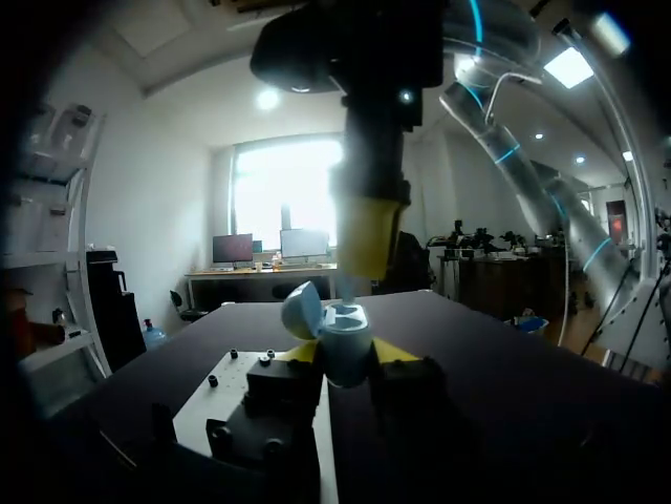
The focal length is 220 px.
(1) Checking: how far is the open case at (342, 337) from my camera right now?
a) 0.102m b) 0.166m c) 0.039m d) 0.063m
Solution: a) 0.102m
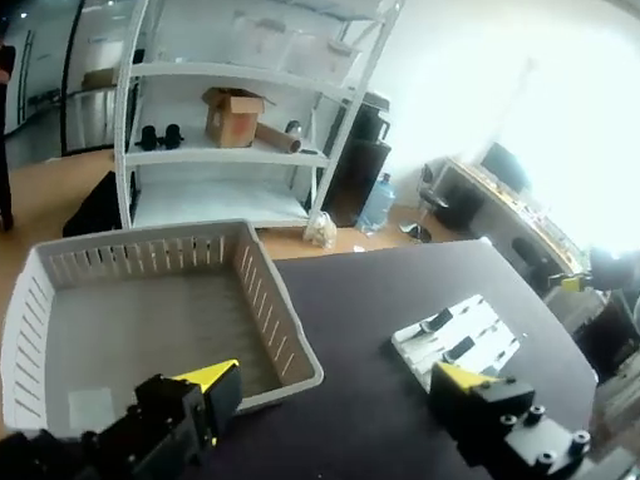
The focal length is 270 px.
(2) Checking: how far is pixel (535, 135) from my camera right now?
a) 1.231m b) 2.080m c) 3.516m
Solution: b) 2.080m
